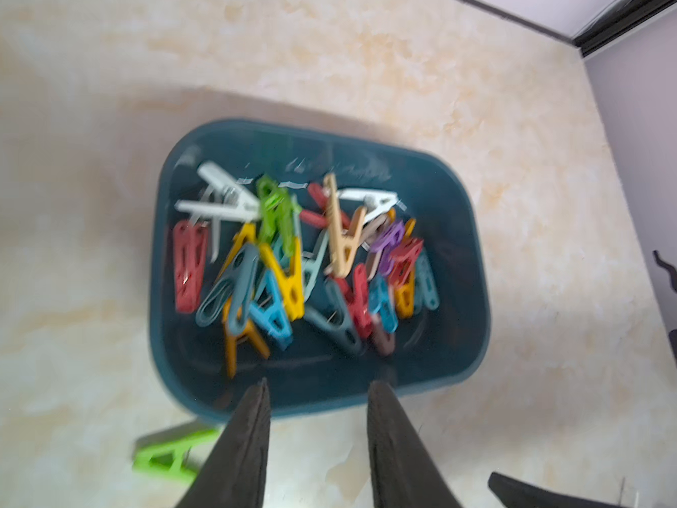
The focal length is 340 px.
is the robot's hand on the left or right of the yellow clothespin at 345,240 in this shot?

left

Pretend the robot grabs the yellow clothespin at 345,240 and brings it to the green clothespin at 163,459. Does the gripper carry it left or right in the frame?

left

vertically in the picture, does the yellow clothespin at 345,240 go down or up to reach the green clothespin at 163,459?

down

